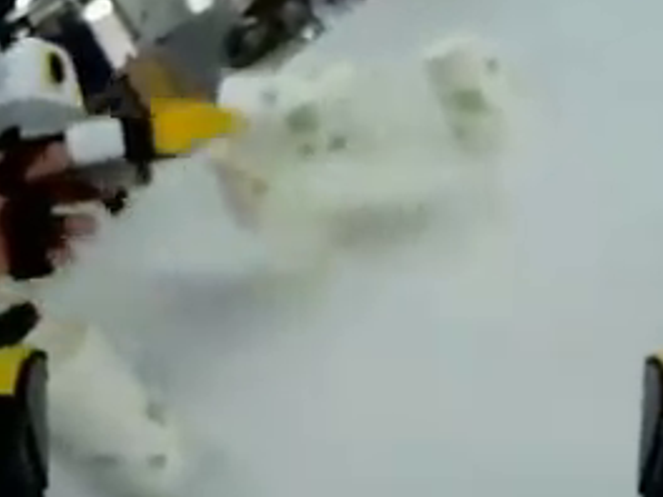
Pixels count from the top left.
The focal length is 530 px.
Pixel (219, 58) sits 530.4 centimetres from the camera.
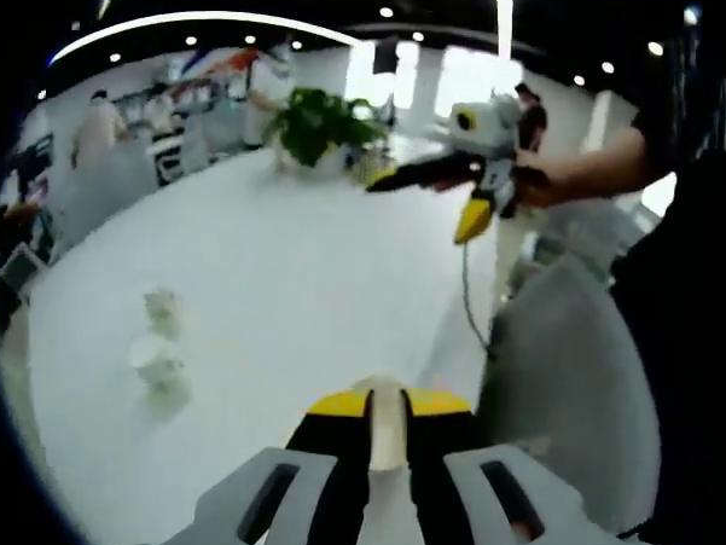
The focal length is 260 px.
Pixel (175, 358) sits 21.8 centimetres from the camera.
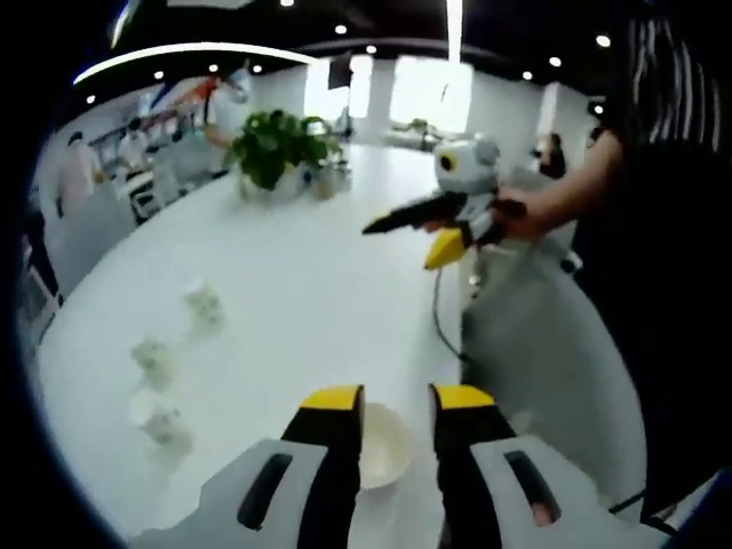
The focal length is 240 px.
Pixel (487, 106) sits 380.5 centimetres from the camera.
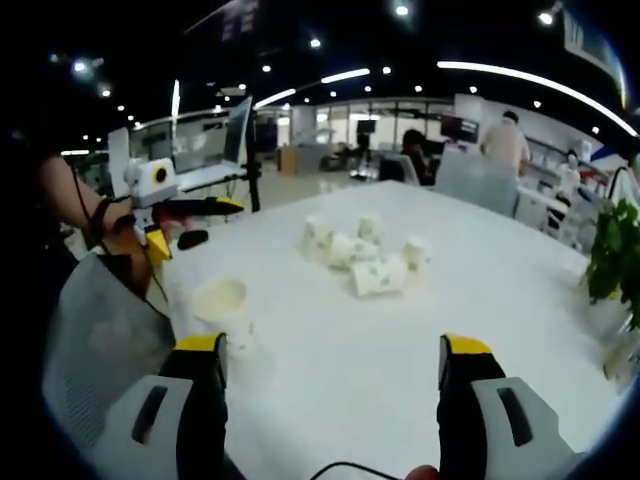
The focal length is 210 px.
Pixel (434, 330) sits 27.1 centimetres from the camera.
